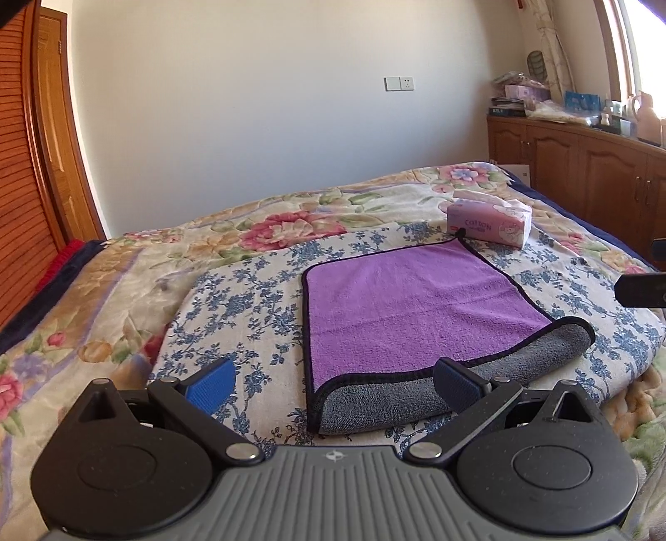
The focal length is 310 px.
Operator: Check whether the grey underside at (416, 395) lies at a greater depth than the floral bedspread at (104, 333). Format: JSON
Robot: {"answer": false}
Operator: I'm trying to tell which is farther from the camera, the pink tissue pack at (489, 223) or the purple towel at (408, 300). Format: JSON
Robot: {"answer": "pink tissue pack"}
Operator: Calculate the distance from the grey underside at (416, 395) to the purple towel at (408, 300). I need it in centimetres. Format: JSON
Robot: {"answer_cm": 16.5}
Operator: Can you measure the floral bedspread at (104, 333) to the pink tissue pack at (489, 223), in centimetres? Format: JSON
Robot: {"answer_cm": 72.9}
